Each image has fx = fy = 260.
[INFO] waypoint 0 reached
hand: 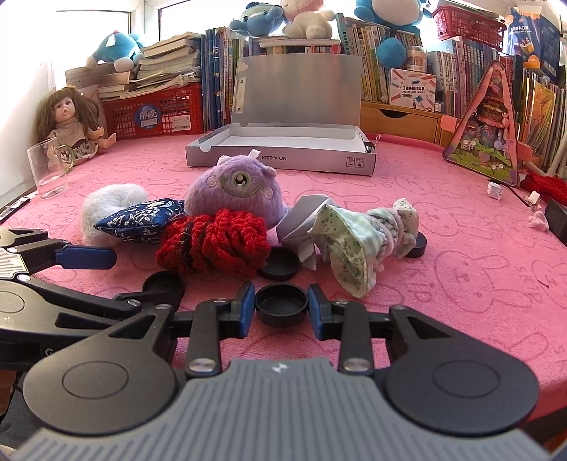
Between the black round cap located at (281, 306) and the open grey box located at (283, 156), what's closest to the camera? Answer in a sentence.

Of the black round cap located at (281, 306) and the open grey box located at (283, 156), the one in front from the camera's view is the black round cap.

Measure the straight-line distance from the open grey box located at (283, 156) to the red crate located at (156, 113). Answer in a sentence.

The real-world distance between the open grey box located at (283, 156) and the red crate located at (156, 113) is approximately 20.2 inches.

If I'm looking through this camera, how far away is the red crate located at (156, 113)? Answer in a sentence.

The distance between the camera and the red crate located at (156, 113) comes out to 26.1 inches.

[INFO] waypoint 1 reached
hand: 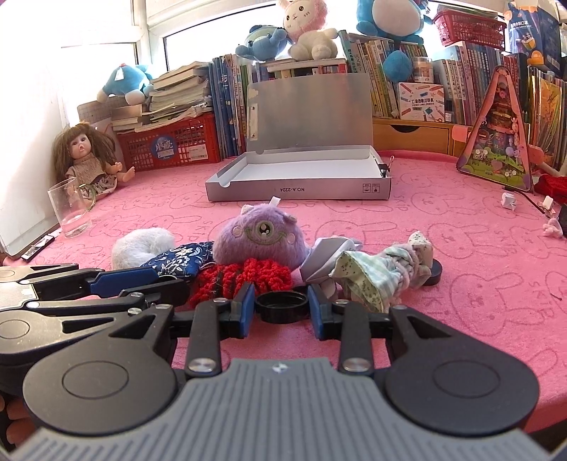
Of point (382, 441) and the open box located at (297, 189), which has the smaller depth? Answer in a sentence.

From the camera's viewpoint, the closer of point (382, 441) and the open box located at (297, 189) is point (382, 441).

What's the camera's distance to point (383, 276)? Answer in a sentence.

The distance between the camera and point (383, 276) comes out to 6.3 inches.

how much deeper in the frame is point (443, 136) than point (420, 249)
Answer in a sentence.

Relative to the camera, point (443, 136) is deeper than point (420, 249) by 13.1 inches.

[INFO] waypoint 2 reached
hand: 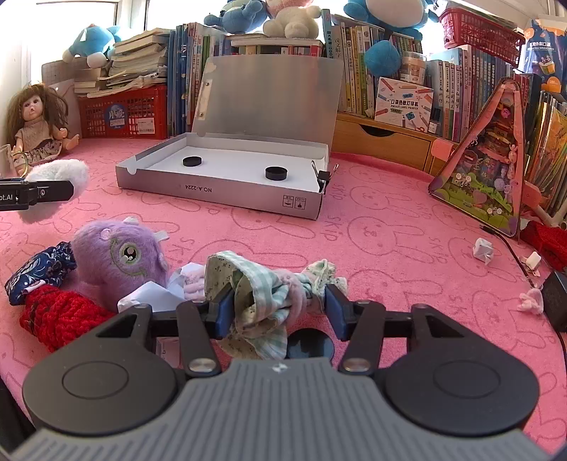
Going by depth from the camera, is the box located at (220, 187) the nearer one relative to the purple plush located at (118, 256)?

No

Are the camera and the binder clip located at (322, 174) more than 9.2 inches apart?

Yes

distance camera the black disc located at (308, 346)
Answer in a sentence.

The camera depth at the black disc located at (308, 346) is 6.2 inches.

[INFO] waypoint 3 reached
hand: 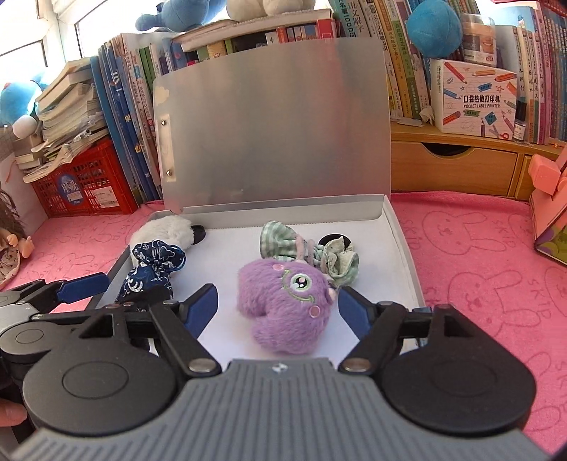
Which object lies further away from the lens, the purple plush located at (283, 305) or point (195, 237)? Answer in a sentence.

Of the pair the purple plush located at (283, 305) and point (195, 237), the one farther out is point (195, 237).

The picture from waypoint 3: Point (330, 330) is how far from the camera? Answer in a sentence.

The z-distance from the camera to point (330, 330) is 7.7 inches.

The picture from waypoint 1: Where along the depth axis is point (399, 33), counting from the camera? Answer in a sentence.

The camera is separated from point (399, 33) by 20.0 inches.

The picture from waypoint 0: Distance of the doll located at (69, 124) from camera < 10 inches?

No

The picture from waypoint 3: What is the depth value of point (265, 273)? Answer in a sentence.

The camera is separated from point (265, 273) by 7.6 inches.

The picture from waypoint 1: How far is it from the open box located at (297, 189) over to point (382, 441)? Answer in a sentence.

The vector from the open box located at (297, 189) to point (382, 441) has a length of 15.0 inches.

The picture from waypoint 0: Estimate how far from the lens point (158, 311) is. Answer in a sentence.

Relative to the camera, point (158, 311) sits at a depth of 3.3 inches.

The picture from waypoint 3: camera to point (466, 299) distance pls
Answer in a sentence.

The depth of point (466, 299) is 7.5 inches.

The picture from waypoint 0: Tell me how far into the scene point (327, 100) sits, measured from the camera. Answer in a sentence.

The camera depth at point (327, 100) is 22.3 inches.

